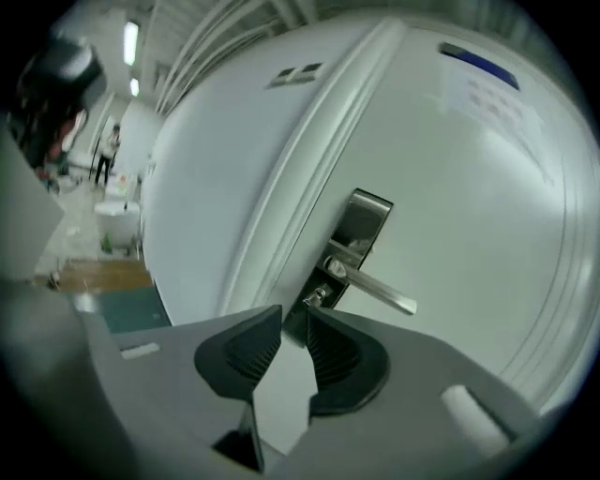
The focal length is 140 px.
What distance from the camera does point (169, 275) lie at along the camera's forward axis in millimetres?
561

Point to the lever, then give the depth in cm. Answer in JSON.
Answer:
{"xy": [375, 290], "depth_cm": 16.2}

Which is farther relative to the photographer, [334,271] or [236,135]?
[236,135]

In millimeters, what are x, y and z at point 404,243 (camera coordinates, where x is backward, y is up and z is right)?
(-201, -10, 170)

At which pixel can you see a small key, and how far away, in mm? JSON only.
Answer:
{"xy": [318, 297], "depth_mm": 258}

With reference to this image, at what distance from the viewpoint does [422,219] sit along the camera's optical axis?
18.8 cm

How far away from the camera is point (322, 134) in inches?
10.20

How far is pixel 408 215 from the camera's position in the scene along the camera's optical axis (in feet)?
0.66

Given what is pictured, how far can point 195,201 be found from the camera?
1.544 feet

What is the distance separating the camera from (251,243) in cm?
31.3

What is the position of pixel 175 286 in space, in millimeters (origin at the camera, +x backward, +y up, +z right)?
(-535, -237, -599)

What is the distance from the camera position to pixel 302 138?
0.27m

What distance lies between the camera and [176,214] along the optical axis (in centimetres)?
53.8

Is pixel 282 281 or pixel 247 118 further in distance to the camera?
pixel 247 118

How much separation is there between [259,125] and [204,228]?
383 millimetres

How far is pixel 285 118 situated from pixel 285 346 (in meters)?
0.59

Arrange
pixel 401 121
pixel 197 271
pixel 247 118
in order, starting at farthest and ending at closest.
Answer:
pixel 197 271
pixel 247 118
pixel 401 121

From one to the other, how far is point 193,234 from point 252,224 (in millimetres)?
336

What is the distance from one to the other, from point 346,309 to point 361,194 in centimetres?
21.0
